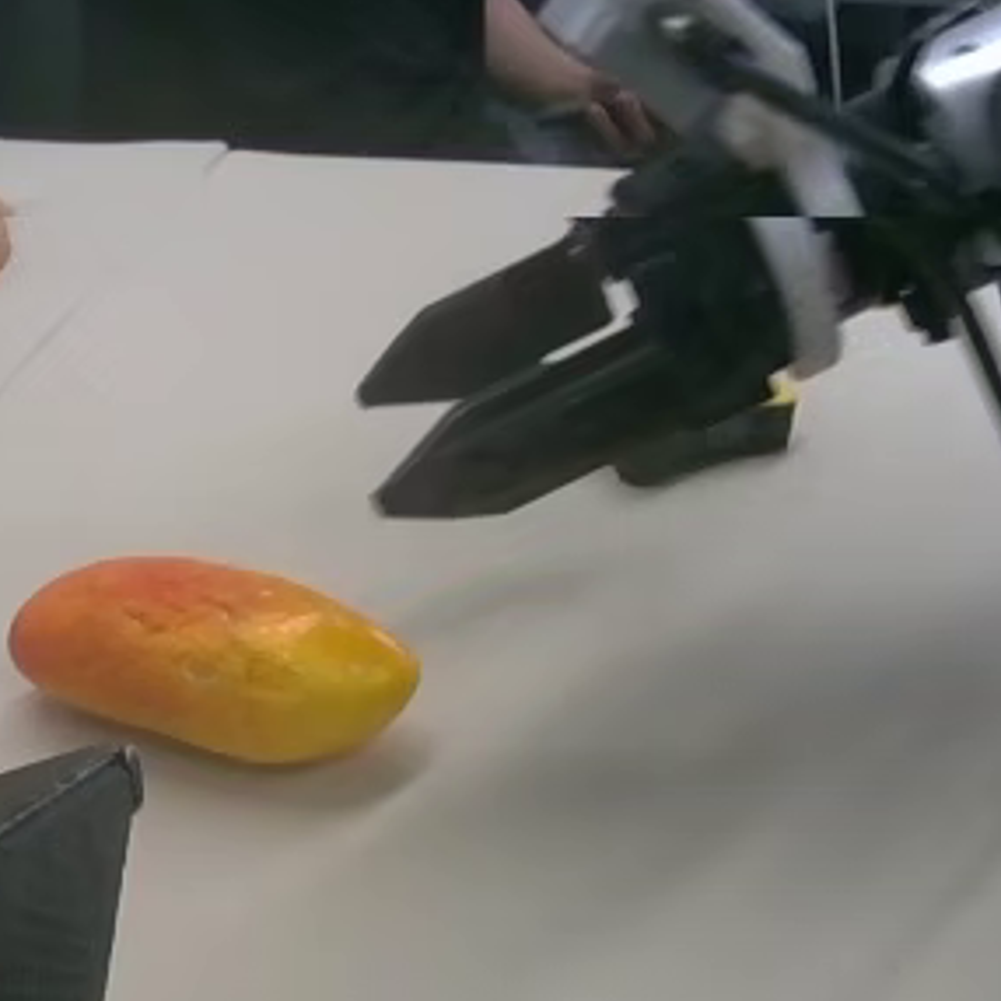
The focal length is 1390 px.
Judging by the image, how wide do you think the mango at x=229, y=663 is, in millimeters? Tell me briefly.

It measures about 47 mm.

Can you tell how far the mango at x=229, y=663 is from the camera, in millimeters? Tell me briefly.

Approximately 349 mm.

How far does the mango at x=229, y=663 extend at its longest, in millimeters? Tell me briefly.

105 mm end to end.

